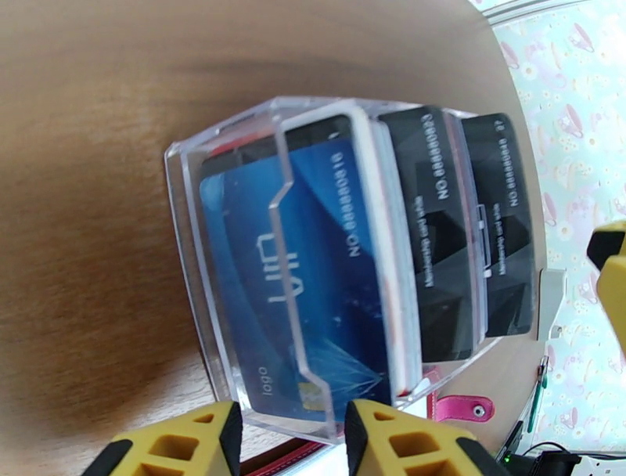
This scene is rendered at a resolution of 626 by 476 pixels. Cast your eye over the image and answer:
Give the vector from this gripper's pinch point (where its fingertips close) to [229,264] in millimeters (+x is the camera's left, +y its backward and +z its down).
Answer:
(22, -4, -43)

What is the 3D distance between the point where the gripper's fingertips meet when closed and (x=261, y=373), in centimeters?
1.8

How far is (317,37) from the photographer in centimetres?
14.8

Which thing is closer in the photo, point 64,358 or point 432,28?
point 64,358

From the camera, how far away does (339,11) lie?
0.524ft

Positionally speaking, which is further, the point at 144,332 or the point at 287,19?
the point at 287,19

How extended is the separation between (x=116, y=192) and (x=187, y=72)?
54 millimetres

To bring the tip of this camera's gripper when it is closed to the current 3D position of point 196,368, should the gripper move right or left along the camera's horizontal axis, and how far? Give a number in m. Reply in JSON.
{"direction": "left", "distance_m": 0.039}

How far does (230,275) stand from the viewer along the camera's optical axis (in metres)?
0.10

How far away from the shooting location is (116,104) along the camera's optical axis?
9.3cm

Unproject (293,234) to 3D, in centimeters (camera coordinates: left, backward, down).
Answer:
(0.1, -8.1, -0.3)

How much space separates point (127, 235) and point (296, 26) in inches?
5.09

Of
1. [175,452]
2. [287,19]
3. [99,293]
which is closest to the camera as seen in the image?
[175,452]

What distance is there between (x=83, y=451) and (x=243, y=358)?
7.3 centimetres

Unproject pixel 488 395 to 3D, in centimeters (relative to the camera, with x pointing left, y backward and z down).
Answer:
(-19.9, -27.4, 15.5)

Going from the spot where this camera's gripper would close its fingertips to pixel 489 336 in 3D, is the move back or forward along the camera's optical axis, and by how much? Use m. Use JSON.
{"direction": "forward", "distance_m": 0.019}

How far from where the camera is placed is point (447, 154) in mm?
82

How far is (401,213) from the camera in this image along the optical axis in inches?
3.22

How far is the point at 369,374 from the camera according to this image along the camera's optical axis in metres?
0.08

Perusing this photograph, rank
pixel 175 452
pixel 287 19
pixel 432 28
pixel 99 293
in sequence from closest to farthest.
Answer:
1. pixel 175 452
2. pixel 99 293
3. pixel 287 19
4. pixel 432 28

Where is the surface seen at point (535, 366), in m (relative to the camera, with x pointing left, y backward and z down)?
(-0.412, -0.426, 0.206)

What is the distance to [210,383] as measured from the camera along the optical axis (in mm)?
111

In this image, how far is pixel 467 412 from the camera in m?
0.19

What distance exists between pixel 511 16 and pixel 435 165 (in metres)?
0.67

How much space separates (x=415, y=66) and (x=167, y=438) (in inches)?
9.93

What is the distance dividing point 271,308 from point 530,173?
1.708 ft

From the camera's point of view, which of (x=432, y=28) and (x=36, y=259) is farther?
(x=432, y=28)
